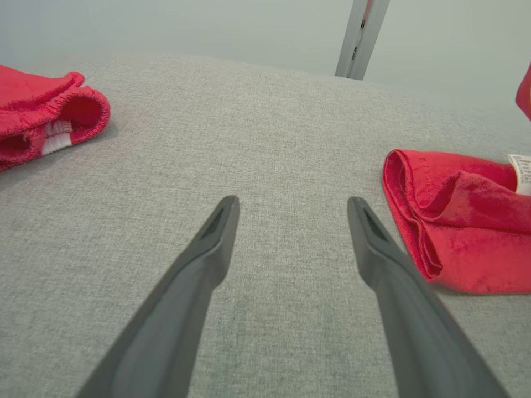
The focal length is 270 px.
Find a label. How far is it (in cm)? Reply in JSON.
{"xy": [522, 162], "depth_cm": 18.8}
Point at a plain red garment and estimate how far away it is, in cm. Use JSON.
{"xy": [498, 241], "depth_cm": 18.0}
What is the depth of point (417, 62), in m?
0.668
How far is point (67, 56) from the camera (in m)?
0.334
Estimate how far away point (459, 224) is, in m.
0.182
